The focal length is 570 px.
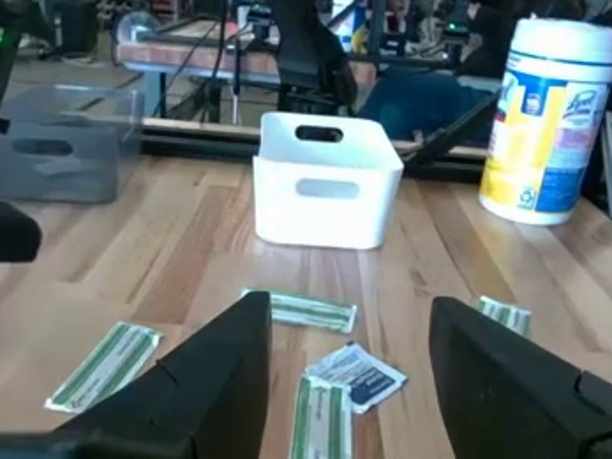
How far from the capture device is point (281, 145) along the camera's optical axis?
0.663 m

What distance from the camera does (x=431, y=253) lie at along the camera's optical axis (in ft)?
1.816

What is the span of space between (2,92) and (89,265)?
164 millimetres

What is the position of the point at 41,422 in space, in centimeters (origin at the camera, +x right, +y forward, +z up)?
(-14.5, 31.4, -10.6)

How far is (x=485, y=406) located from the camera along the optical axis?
8.3 cm

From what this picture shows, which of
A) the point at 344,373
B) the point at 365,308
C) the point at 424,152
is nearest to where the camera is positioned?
the point at 344,373

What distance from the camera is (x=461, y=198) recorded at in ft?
2.328

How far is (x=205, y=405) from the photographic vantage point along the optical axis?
6.3 centimetres

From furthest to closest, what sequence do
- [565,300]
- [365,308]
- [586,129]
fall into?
1. [586,129]
2. [565,300]
3. [365,308]

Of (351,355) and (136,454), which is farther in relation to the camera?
(351,355)

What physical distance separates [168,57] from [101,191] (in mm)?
1311

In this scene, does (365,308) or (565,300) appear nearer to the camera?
(365,308)

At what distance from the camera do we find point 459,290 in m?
0.490

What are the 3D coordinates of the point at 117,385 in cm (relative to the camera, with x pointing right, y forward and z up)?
(-11.4, 34.7, -9.5)

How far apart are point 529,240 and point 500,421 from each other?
22.21 inches

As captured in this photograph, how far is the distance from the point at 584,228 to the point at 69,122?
2.016 ft

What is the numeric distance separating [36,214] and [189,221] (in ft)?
0.487

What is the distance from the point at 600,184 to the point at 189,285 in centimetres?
56.1

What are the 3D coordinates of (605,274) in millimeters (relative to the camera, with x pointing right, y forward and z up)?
(288, 543, -43)

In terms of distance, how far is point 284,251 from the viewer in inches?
20.94

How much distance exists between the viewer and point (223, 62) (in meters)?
1.753

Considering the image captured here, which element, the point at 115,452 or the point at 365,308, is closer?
the point at 115,452

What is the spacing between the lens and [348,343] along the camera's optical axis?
16.04 inches
